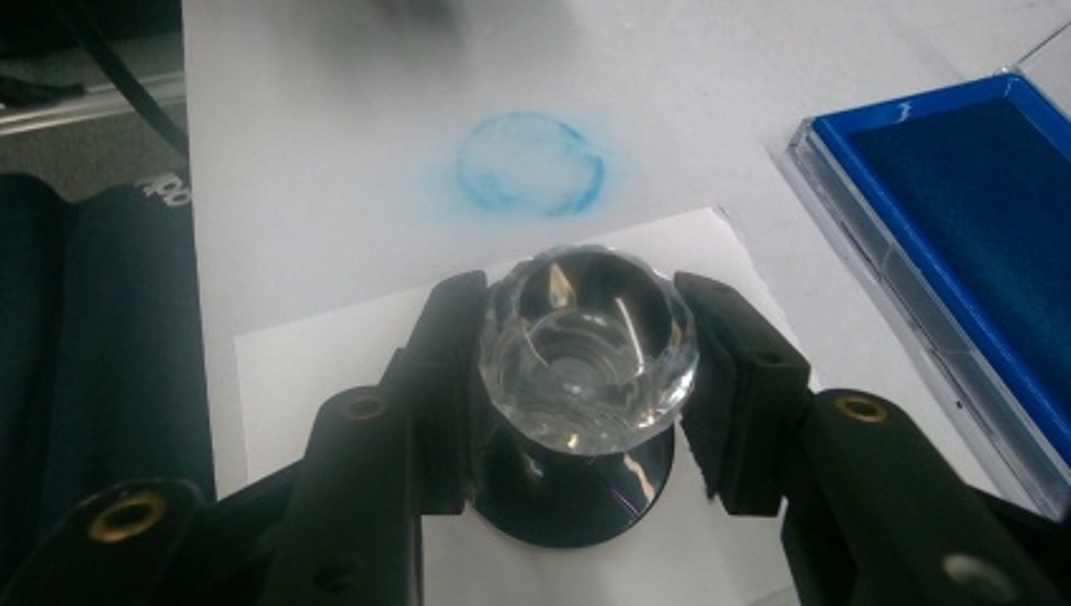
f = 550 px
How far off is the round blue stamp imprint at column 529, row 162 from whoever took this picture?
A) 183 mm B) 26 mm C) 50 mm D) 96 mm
A)

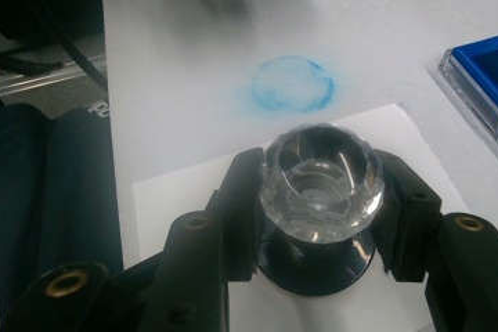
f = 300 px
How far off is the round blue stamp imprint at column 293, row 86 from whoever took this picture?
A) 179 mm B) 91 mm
A)

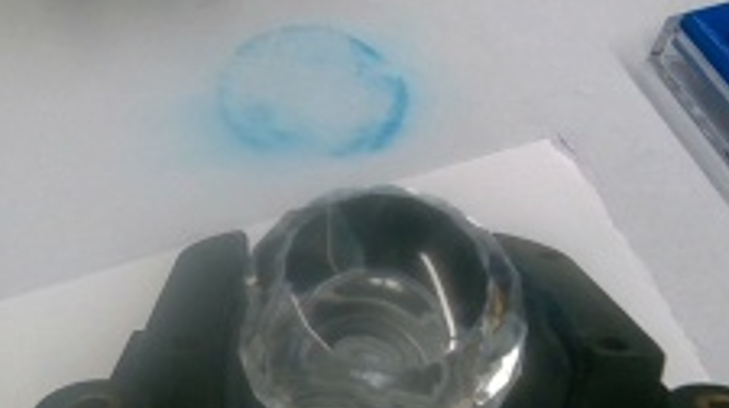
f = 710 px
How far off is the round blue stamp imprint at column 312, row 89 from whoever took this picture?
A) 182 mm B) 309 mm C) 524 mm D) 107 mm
A)

